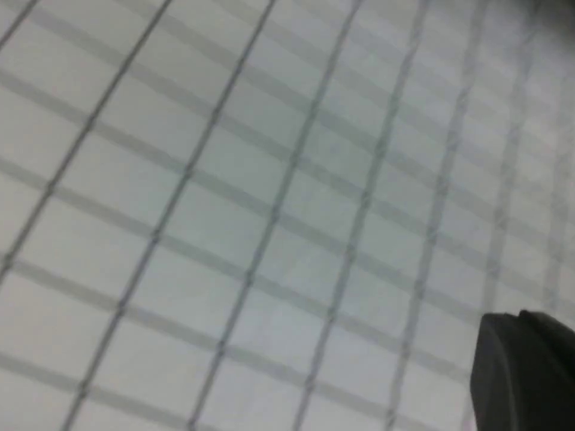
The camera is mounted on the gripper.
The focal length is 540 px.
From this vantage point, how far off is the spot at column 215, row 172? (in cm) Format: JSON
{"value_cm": 26.8}
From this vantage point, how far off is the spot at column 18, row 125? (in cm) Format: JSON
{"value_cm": 23.7}
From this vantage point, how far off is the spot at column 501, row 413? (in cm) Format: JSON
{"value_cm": 9.4}
